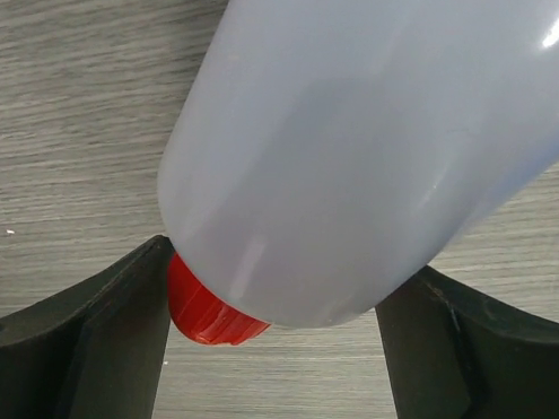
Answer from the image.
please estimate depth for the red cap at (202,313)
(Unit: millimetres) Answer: Roughly 117 mm
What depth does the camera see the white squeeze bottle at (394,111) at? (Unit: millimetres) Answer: Roughly 66 mm
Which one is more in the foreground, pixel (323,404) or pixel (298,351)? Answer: Pixel (298,351)
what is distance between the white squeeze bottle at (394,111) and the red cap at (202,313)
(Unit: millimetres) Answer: Roughly 75 mm
